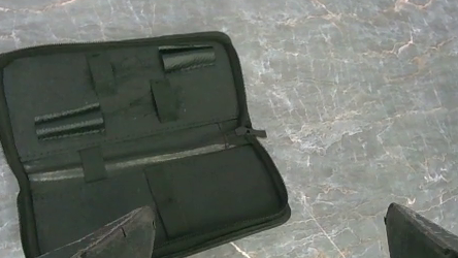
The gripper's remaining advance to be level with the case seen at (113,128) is 17.9 cm.
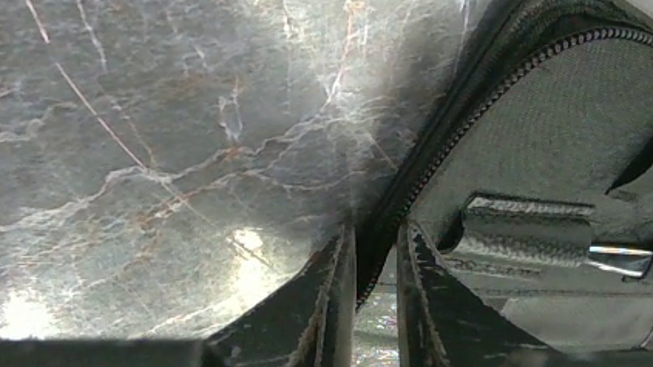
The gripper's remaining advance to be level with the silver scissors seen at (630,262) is 2.8 cm.
